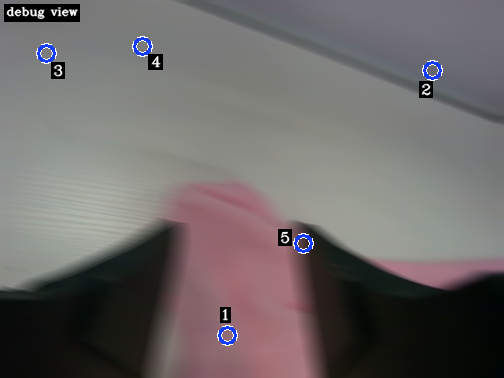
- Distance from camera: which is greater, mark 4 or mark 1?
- mark 4
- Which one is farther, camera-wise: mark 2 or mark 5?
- mark 2
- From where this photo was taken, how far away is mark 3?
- 27.5 centimetres
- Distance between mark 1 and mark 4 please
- 29.1 centimetres
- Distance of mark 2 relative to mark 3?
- 50.4 centimetres
